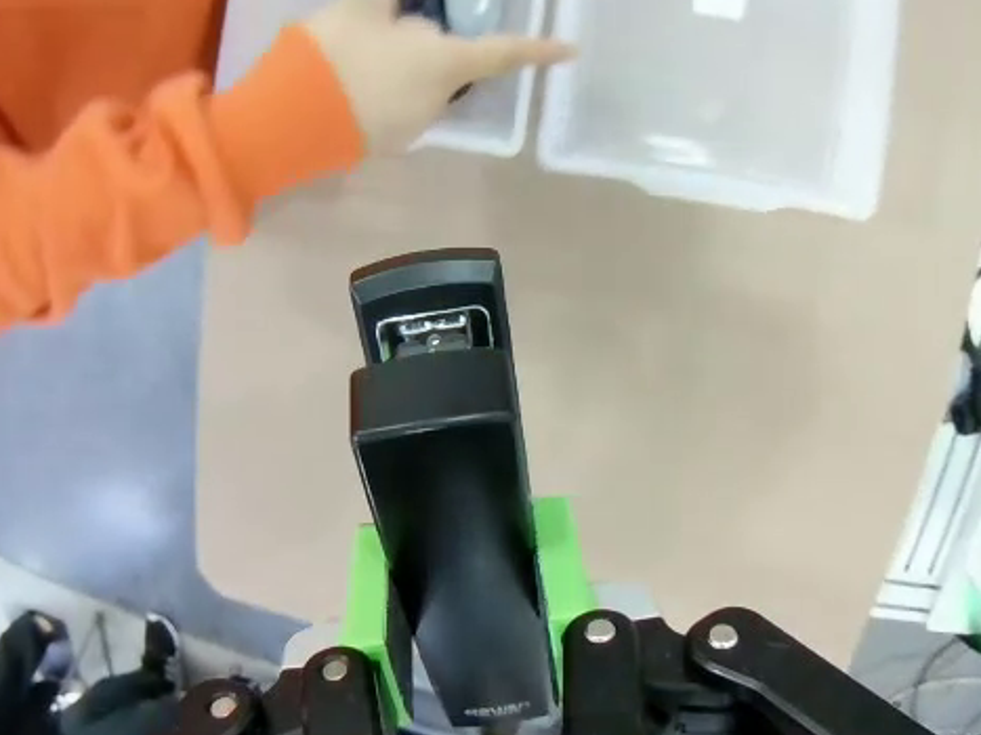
Operator: I'm wondering whether the black stapler is less wide than 1.3 cm. Format: JSON
Robot: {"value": false}
